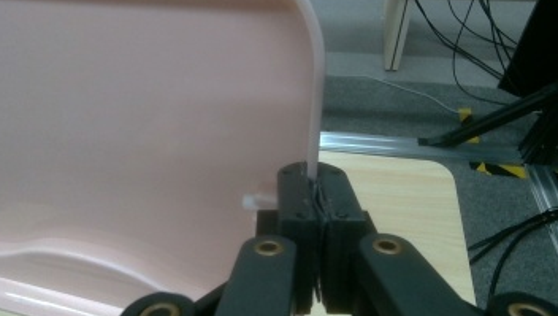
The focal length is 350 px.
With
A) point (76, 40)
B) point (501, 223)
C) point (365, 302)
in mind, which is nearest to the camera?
point (365, 302)

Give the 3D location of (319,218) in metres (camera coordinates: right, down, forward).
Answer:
(0.010, 0.014, 0.082)

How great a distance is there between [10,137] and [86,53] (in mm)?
70

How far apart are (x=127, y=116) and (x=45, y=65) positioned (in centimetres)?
5.0

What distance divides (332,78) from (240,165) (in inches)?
54.83

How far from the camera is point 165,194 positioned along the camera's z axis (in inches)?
6.97

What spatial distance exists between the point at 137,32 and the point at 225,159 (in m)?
0.071

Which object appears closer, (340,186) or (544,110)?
(340,186)

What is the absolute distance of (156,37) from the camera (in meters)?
0.156

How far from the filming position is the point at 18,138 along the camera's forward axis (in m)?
0.188

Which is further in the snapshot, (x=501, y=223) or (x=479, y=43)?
(x=479, y=43)

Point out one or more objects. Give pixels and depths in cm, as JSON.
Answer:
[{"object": "lid", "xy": [124, 113], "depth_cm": 17.2}]

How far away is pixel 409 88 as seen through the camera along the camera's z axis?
4.629 feet

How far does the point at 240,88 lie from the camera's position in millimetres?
148

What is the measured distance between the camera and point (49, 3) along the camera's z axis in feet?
0.544

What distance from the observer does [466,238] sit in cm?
96.8

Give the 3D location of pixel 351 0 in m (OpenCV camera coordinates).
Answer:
(0.406, -0.882, 1.962)

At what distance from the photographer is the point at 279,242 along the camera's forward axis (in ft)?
0.236
